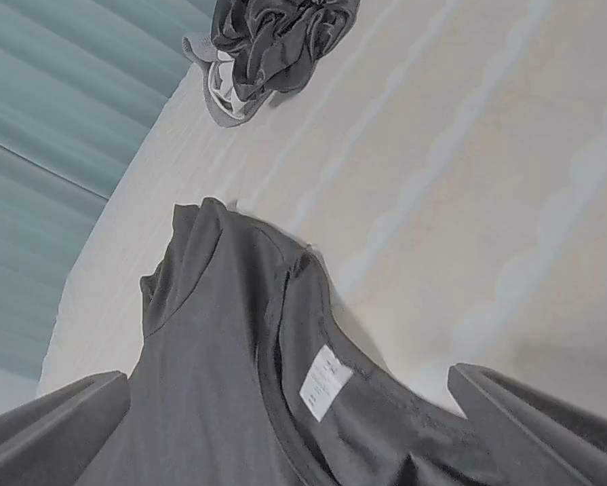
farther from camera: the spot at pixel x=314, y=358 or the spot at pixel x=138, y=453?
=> the spot at pixel x=138, y=453
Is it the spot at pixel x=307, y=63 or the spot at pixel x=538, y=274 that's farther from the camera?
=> the spot at pixel x=307, y=63
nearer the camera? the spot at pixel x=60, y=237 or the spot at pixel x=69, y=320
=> the spot at pixel x=69, y=320
